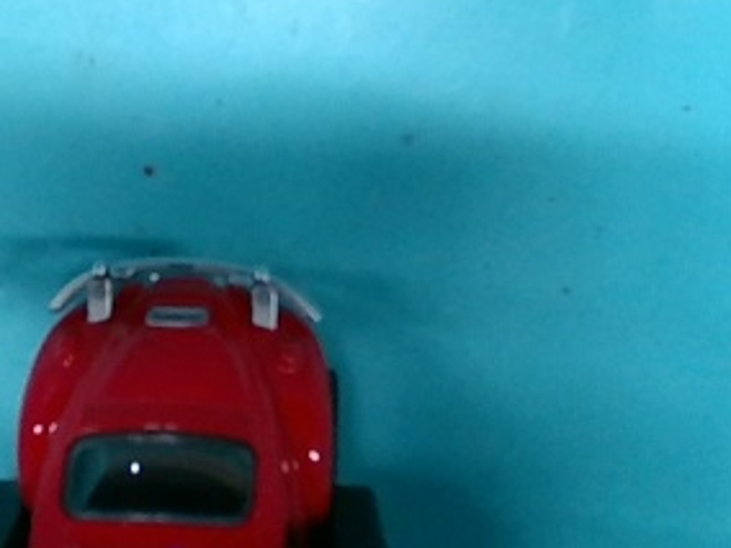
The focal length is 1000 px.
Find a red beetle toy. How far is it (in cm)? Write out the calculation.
Position in the image: (171, 500)
Opposite edges: (32, 527), (317, 527)
Span in pixels = 317 - 32 = 285 px
Actual span ≈ 3.7 cm
Depth = focal length * actual span / span in pixels = 1000 * 3.7 / 285 = 13.0 cm
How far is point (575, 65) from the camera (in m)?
0.160
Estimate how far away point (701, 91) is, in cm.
16.2
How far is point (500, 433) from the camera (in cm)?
16.7
